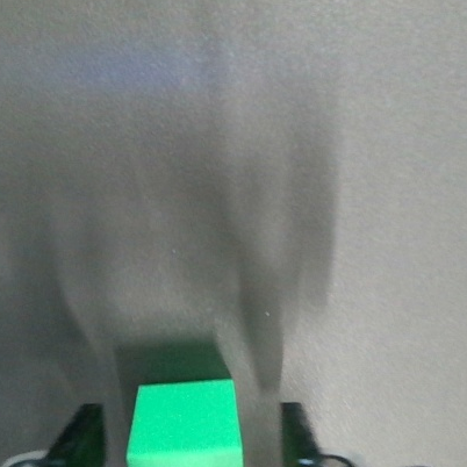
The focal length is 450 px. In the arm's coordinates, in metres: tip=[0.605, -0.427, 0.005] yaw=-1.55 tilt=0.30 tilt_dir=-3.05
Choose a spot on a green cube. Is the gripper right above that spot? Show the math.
Green cube: pixel (186, 455)
Going straight down, the gripper lands at: (192, 443)
Gap right in the image ≈ 0.001 m
Gap up in the image ≈ 0.025 m (as if seen from straight overhead; perspective puts the point's pixel below the landing spot)
Image right, in the arm's axes = (cos(yaw), sin(yaw)) = (cos(-1.55), sin(-1.55)) = (0.021, -1.000)
Image up, in the arm's axes = (-sin(yaw), cos(yaw)) = (1.000, 0.021)
Move = gap right × image right + gap up × image up = 0.001 × (0.021, -1.000) + 0.025 × (1.000, 0.021) = (0.025, 0.000) m
Goal = tip + move = (0.605, -0.427) + (0.025, 0.000) = (0.630, -0.427) m
Distance to move = √(0.025² + 0.000²) = 0.025 m
Lined up (within 0.02 m)? 0.025 ≥ 0.02, so no
